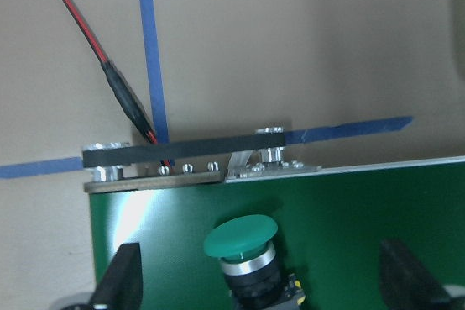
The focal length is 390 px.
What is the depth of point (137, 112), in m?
0.284
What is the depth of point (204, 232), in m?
0.216
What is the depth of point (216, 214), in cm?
21.6
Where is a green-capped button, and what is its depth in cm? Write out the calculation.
Pixel: (239, 239)
Edge pixels: (204, 248), (276, 230)
Size in pixels = √((276 - 204)² + (248 - 230)²) = 74 px
Actual size ≈ 4.1 cm
Depth = focal length × actual size / size in pixels = 390 × 4.1 / 74 = 21.6 cm
